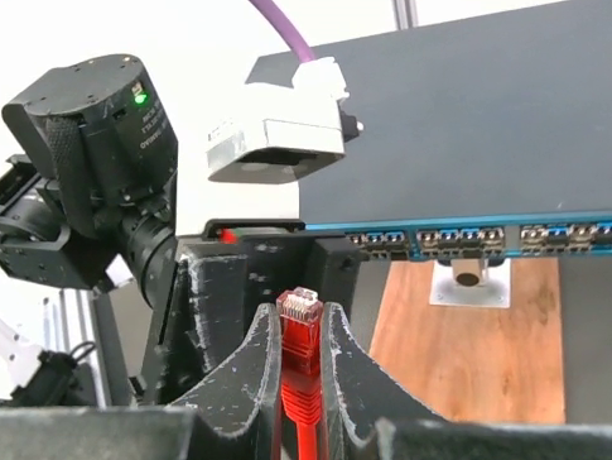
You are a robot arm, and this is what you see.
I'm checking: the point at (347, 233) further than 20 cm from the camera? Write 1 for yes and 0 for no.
1
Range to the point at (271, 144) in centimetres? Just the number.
17.2
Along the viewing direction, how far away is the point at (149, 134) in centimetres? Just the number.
23.6
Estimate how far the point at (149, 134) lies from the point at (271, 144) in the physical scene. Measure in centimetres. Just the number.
9.1
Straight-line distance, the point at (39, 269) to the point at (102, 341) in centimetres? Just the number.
53.6
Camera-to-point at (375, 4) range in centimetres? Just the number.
86.2
